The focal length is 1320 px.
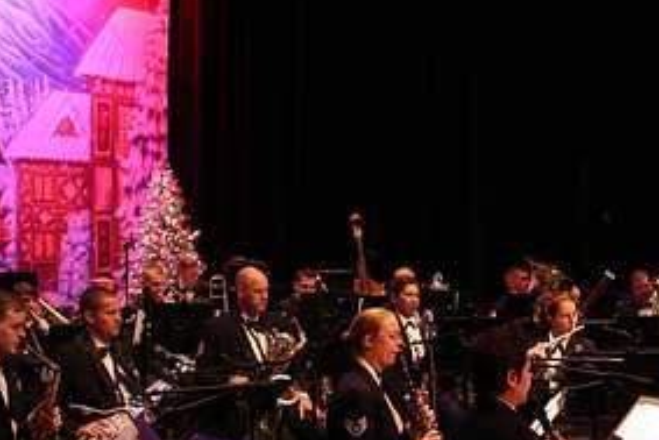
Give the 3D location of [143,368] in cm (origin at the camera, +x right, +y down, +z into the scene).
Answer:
(-111, 90, 802)

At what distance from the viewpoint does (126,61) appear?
14.0 meters

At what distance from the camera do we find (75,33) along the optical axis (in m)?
13.4

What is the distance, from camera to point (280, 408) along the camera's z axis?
755cm

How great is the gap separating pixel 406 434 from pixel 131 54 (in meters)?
8.95

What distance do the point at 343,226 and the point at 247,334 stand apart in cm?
882

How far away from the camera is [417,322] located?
342 inches

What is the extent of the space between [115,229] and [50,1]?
2.34 meters

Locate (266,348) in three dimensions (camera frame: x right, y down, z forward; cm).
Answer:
(-38, 77, 799)

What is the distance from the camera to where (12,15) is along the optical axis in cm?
1269

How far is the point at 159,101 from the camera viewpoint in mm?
14606

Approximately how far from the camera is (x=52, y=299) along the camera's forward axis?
1295 cm

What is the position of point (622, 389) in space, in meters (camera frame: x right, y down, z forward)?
(1.85, 1.07, 8.14)

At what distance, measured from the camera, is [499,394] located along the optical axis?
418 centimetres

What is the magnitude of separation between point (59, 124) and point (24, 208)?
3.08 ft

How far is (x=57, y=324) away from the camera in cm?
772
